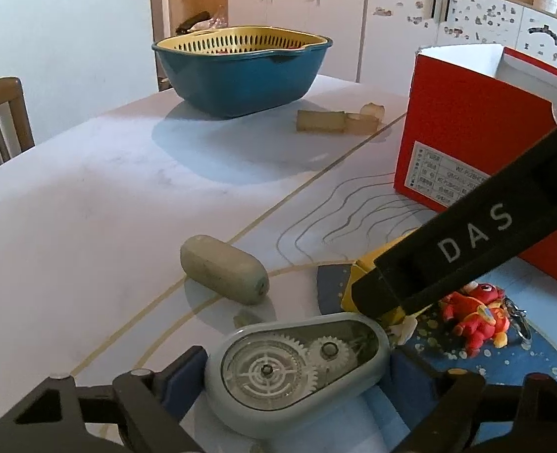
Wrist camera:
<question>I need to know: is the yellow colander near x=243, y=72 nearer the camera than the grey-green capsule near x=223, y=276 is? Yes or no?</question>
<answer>no</answer>
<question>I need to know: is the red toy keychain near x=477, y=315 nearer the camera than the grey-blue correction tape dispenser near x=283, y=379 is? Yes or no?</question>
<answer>no</answer>
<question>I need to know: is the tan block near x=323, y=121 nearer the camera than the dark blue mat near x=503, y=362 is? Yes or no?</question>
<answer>no</answer>
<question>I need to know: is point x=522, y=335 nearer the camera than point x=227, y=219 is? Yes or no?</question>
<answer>yes</answer>
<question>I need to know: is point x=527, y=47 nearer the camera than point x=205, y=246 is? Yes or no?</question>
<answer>no</answer>
